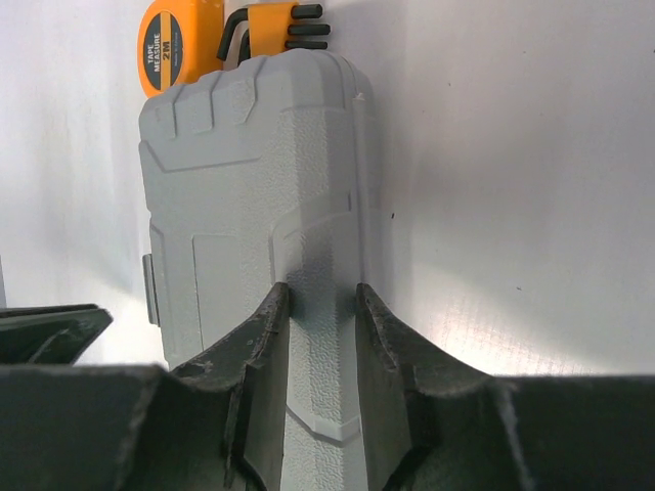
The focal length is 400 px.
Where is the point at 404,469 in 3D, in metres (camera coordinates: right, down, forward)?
(0.013, 0.039, 0.069)

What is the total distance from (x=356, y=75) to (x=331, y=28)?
0.05m

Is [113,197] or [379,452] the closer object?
[379,452]

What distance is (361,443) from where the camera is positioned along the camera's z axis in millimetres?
151

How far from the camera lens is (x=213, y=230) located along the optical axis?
0.561ft

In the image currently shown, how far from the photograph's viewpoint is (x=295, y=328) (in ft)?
0.49

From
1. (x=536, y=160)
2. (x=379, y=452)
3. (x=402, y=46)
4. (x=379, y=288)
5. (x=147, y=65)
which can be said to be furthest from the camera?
(x=147, y=65)

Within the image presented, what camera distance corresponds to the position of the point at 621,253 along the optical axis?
0.411 feet

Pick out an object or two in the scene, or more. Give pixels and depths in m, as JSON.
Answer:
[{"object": "tape measure", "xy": [172, 46], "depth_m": 0.217}]

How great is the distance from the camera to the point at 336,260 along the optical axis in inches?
5.49

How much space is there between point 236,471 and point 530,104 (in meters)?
0.14

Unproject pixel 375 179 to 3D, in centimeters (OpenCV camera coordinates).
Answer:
(1.8, -2.6, 16.1)

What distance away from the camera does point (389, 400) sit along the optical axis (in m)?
0.07

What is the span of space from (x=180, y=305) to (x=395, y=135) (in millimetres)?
128

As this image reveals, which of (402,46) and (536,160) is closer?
(536,160)

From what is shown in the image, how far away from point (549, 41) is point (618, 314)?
0.09 m

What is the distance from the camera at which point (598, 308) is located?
0.13 meters

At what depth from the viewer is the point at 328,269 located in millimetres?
140
